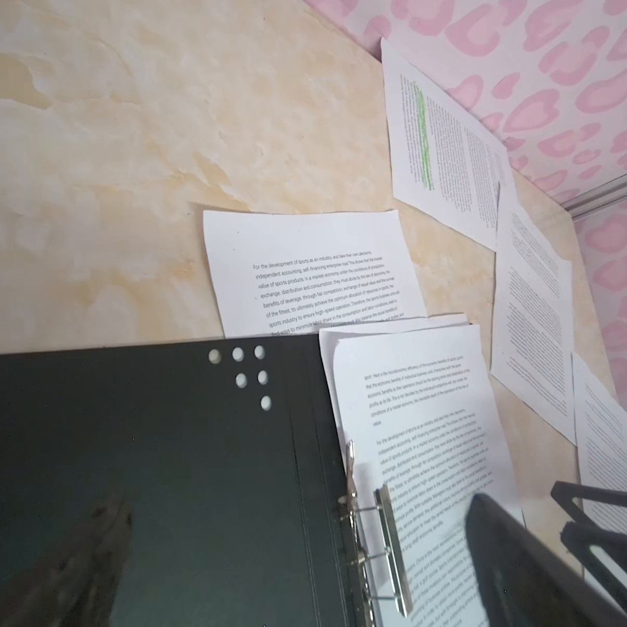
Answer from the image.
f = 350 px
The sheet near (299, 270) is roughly 8.4cm across.
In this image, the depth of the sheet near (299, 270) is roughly 26.0cm.
